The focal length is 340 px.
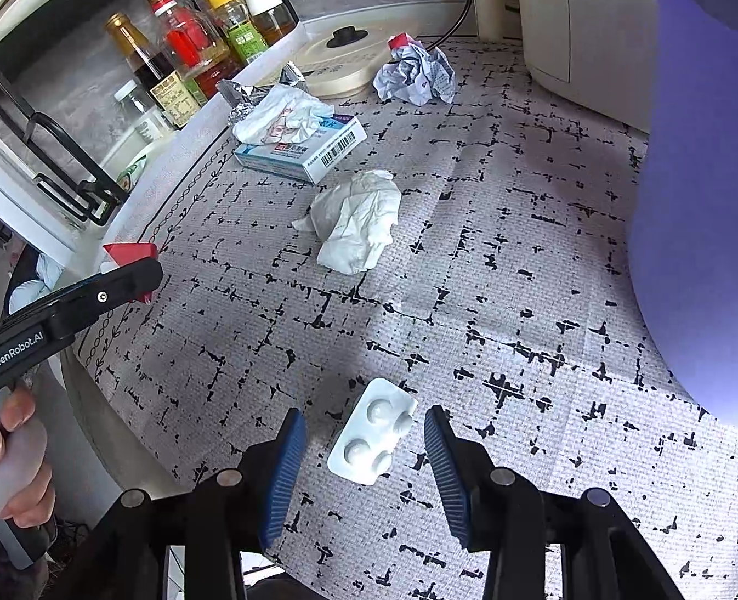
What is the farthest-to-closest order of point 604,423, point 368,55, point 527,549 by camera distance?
point 368,55 > point 604,423 > point 527,549

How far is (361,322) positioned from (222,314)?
99 millimetres

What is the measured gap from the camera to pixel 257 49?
0.38 meters

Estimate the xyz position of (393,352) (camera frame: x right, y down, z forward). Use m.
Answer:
(0.012, 0.025, 0.161)

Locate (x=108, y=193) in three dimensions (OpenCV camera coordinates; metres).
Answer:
(-0.301, -0.132, 0.291)

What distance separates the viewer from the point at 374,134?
0.837 ft

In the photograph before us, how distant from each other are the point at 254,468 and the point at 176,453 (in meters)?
0.14

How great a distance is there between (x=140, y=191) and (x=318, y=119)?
23.3cm

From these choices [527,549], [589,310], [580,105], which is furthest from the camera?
[580,105]

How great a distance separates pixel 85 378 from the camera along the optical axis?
0.999 feet

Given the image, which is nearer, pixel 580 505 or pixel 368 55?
pixel 580 505

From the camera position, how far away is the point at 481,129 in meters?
0.22

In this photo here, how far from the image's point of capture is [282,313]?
19.3cm

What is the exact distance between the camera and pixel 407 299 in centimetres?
17.2

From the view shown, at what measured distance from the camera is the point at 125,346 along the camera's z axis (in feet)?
0.75

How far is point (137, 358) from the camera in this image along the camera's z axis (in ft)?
0.72

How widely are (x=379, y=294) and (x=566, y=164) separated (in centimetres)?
15.8

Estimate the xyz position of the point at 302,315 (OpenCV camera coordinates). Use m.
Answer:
(-0.037, 0.009, 0.188)

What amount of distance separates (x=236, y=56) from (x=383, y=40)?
0.23 m

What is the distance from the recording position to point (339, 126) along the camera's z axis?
0.23 metres

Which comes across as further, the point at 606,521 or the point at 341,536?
the point at 341,536

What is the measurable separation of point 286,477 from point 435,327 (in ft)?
0.34
